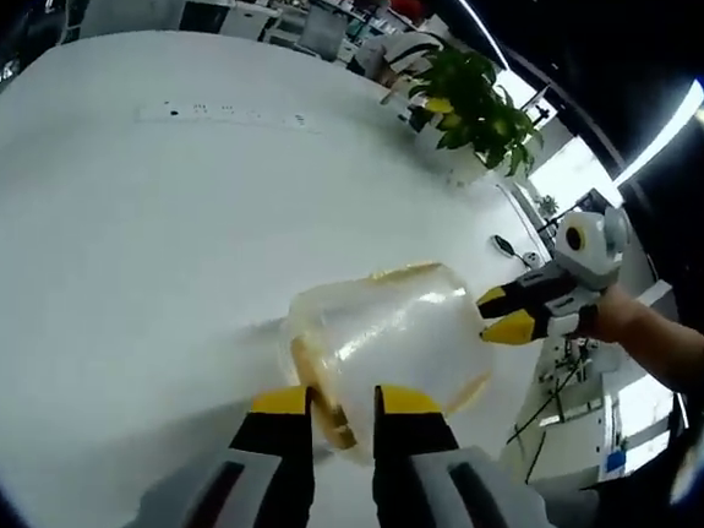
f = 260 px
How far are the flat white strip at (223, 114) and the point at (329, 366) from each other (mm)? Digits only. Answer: 356
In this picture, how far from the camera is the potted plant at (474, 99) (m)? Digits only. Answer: 0.435
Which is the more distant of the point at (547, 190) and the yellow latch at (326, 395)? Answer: point at (547, 190)
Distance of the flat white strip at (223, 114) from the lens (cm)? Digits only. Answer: 28.9
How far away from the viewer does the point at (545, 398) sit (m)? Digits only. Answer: 2.103
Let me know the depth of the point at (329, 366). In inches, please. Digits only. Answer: 4.6
